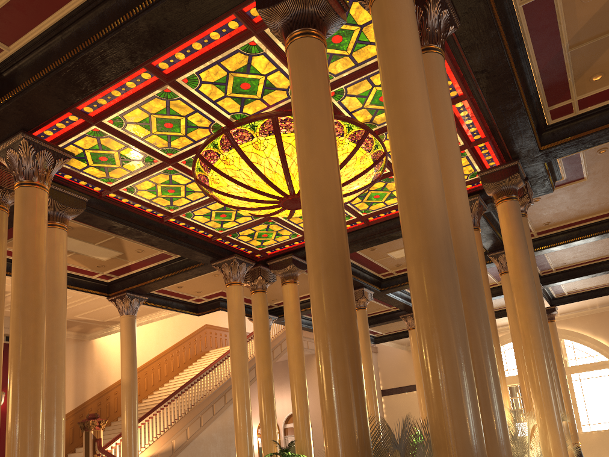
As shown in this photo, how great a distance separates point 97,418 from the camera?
12108 millimetres

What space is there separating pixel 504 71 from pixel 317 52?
271 cm

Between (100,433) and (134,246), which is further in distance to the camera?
(100,433)

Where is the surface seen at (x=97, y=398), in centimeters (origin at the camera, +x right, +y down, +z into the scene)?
(-659, 546, 1670)

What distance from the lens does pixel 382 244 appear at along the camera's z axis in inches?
470

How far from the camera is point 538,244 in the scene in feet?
41.1

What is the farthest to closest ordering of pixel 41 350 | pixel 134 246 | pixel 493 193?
1. pixel 134 246
2. pixel 493 193
3. pixel 41 350

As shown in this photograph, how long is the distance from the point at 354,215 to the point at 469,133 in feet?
9.54

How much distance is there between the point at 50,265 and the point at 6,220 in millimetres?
757

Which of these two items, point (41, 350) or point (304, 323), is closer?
point (41, 350)

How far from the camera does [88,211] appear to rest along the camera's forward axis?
8.64 m

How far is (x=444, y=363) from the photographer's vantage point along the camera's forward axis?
129 inches

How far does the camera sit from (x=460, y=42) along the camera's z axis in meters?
5.88

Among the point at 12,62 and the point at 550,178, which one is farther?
the point at 550,178

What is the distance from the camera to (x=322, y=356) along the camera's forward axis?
3796mm

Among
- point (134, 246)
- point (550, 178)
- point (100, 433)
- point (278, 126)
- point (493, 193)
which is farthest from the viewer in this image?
point (100, 433)

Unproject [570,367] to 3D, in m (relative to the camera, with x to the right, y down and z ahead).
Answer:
(11.72, 5.96, 21.43)

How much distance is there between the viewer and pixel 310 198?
428 centimetres

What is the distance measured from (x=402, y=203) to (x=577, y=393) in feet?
71.5

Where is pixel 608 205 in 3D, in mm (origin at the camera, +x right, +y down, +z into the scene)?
(6518, -531, 11055)

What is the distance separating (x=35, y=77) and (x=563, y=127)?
273 inches

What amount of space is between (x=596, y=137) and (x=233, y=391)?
7.62 m

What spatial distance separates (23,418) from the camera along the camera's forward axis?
560 cm
